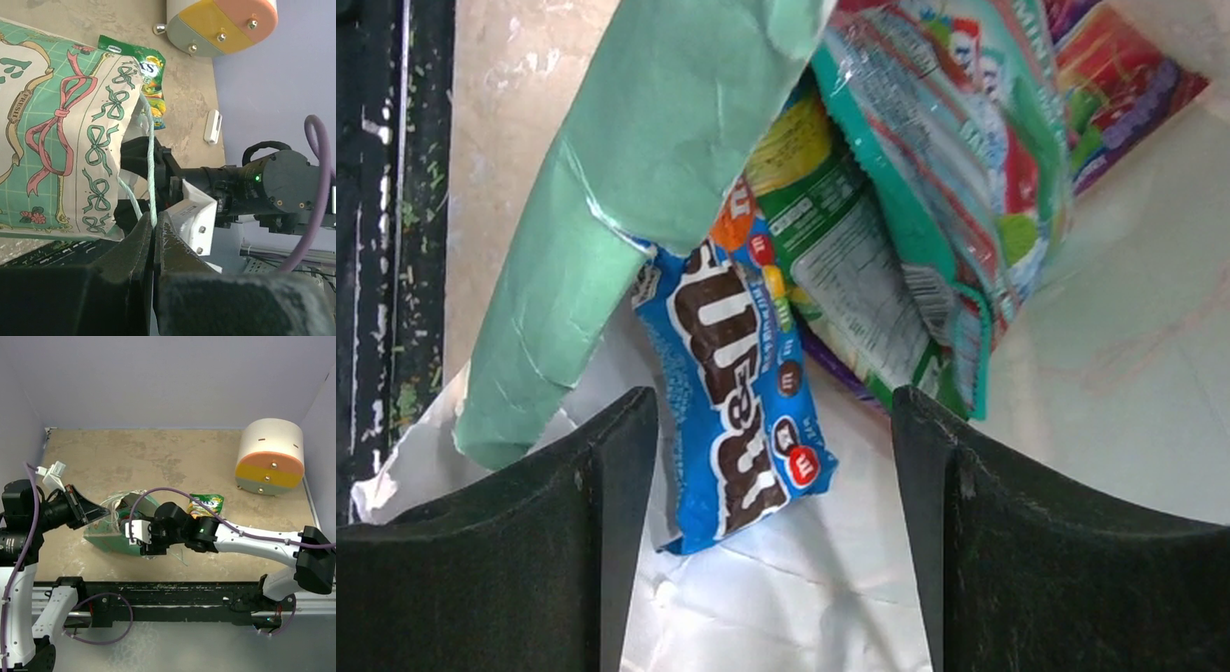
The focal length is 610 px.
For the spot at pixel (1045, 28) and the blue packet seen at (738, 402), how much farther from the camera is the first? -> 6.5 cm
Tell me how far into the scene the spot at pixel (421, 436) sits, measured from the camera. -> 10.1 cm
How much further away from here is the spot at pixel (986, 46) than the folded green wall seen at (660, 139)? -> 12.8 cm
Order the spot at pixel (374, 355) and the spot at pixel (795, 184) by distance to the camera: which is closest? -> The spot at pixel (795, 184)
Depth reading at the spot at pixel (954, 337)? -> 19.7 cm
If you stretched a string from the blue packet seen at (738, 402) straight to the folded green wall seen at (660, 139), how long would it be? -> 9.8 cm
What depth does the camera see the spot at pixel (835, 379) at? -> 20.9 cm
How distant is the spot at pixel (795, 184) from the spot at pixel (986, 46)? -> 7.8 cm
